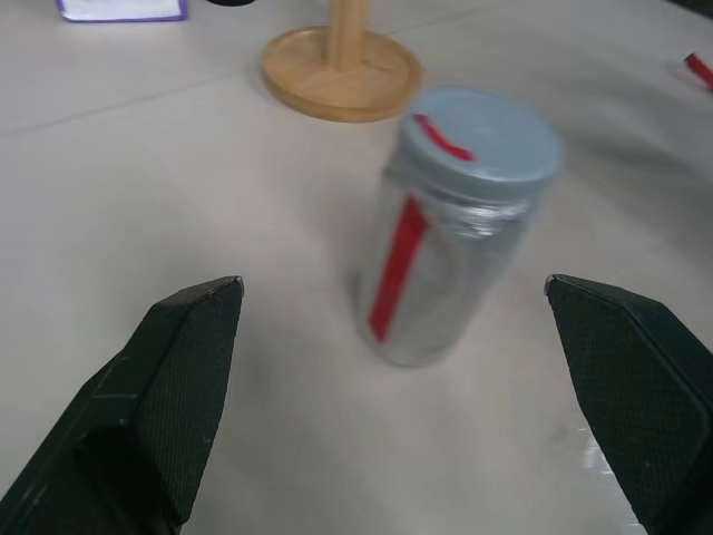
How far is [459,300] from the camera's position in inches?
6.29

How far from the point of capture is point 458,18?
0.455m

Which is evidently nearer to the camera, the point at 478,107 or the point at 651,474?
the point at 651,474

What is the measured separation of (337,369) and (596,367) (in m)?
0.122

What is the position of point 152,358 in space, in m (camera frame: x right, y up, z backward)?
(-0.030, -0.013, -0.064)

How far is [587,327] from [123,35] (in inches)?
16.88

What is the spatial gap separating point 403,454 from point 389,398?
24 mm

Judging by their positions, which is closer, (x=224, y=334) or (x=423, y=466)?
(x=224, y=334)

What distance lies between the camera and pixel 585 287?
0.282ft

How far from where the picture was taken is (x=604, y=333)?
0.256 feet

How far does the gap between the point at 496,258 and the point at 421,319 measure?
3.8cm

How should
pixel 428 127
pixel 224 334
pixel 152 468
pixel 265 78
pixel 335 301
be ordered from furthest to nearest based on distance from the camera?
1. pixel 265 78
2. pixel 335 301
3. pixel 428 127
4. pixel 224 334
5. pixel 152 468

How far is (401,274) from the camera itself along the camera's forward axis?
15.8 cm

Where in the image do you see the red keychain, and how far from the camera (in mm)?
(701,71), 418 mm

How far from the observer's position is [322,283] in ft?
0.711

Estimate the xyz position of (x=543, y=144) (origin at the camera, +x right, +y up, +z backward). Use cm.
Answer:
(5.6, 3.8, -13.2)

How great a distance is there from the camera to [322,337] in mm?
197

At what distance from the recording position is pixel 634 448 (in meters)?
0.069
